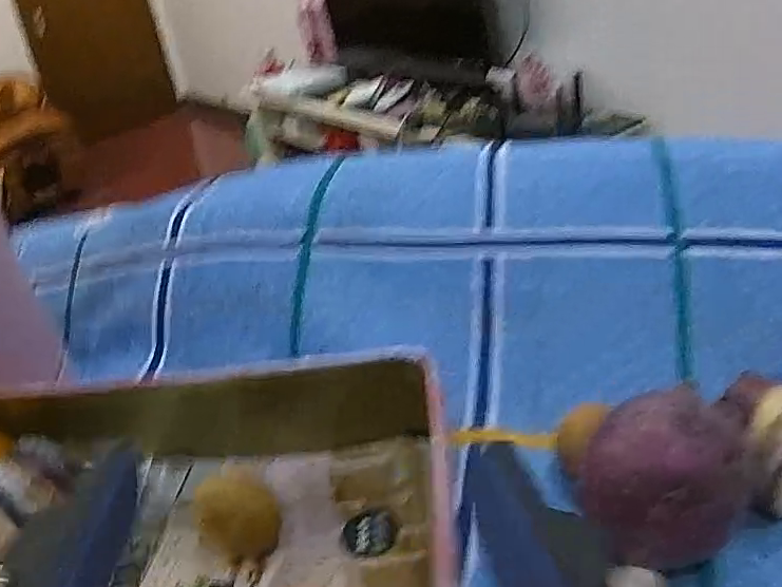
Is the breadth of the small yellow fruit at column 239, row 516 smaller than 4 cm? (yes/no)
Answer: yes
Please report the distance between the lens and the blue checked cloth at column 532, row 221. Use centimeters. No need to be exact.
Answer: It's roughly 26 cm from the lens.
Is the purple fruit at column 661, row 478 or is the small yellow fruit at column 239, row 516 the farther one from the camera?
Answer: That's the small yellow fruit.
